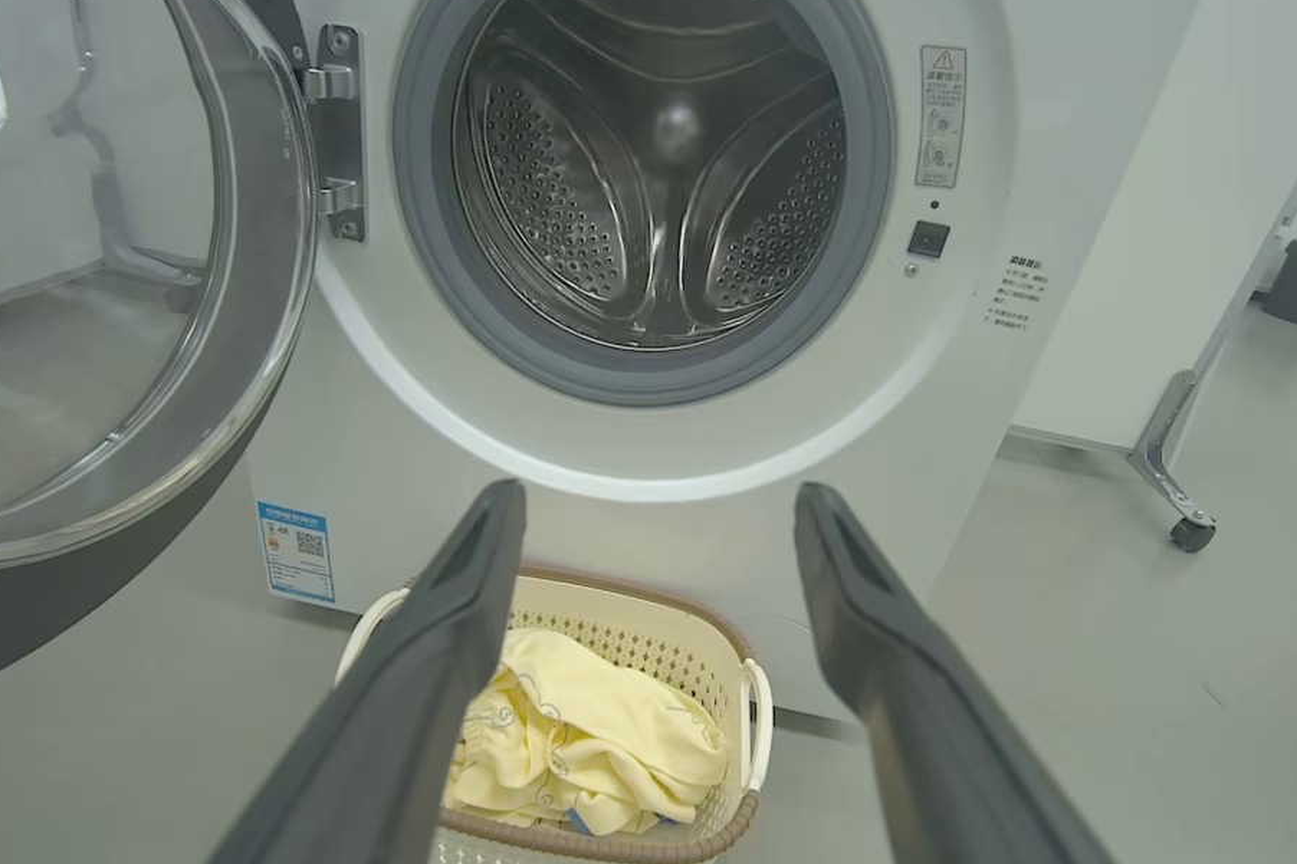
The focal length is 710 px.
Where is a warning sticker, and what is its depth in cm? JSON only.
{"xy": [941, 59], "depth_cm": 40.9}
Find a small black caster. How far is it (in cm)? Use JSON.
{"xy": [1191, 536], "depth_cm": 107.6}
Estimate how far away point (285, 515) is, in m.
0.618
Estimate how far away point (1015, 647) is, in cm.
82.2
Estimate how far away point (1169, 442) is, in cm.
121.3
